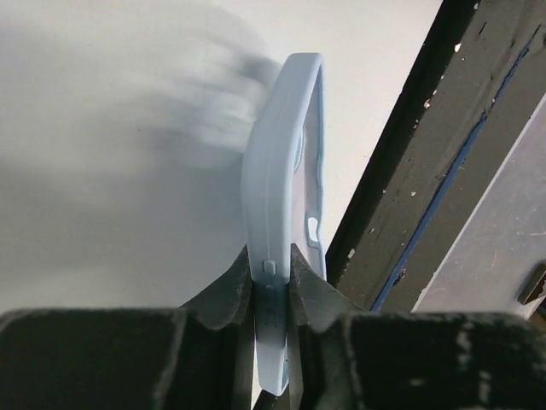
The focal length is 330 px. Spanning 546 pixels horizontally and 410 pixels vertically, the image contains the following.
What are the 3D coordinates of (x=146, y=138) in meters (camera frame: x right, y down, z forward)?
(-0.049, -0.026, 0.124)

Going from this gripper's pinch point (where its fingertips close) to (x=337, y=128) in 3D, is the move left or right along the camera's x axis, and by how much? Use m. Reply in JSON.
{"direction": "right", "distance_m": 0.033}

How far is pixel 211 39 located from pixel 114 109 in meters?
0.042

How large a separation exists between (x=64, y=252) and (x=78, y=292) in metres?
0.022

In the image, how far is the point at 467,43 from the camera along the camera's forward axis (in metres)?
0.182

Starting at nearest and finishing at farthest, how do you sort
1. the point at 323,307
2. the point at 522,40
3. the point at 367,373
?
the point at 367,373
the point at 323,307
the point at 522,40

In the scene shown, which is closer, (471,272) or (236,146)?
(236,146)

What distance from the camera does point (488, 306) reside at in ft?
1.432

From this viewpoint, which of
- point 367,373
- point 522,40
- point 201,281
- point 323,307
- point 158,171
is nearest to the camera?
point 367,373

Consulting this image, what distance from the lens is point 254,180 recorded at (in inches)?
3.15

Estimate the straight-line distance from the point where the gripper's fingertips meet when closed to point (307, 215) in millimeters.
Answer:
40

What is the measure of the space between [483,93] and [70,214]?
0.238 m

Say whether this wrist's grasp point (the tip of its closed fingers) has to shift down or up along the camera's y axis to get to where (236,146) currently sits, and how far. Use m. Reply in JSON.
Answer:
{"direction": "up", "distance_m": 0.044}

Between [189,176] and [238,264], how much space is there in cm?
4.9

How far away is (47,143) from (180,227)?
0.061 metres

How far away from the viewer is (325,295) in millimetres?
85

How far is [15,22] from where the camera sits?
9.2 centimetres

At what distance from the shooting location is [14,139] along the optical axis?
104 mm

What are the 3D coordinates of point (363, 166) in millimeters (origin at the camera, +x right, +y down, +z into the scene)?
(51, -24, 193)

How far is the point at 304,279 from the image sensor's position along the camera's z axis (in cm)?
9.7

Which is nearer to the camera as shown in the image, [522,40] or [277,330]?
[277,330]

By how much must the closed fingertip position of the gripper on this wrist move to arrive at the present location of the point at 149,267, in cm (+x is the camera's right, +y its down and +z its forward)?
(-5.6, 1.0, 0.3)

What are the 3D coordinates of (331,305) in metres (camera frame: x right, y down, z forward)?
(0.013, 0.023, 0.078)

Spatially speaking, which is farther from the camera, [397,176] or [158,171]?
[397,176]

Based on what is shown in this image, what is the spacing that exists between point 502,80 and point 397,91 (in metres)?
0.090

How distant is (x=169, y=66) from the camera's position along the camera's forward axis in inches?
4.58

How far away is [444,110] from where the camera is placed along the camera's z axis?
200mm
